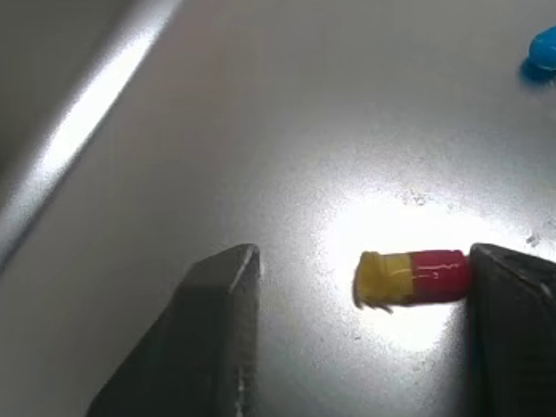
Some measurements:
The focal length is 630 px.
What depth would a depth sensor at the camera report for the red-yellow capsule at column 415, row 276 in centimeters? Tell me briefly.
Answer: The camera is 10.0 centimeters from the red-yellow capsule at column 415, row 276.
Estimate the camera's range to the spot at column 469, row 233. [centimeters] Tell me briefly.
Answer: Close to 10.6 centimeters.
How far away from the viewer does the spot at column 180, row 134 sit in centimeters? Tell me briefly.
Answer: The depth is 11.8 centimeters.
Distance of the spot at column 469, row 233 relative to the red-yellow capsule at column 415, row 276 in centimeters? Tell me briefly.
Answer: ~1.4 centimeters
How far off is the spot at column 19, row 193 from whoever took this picture in centimeters? Tell me briefly.
Answer: The depth is 11.0 centimeters.
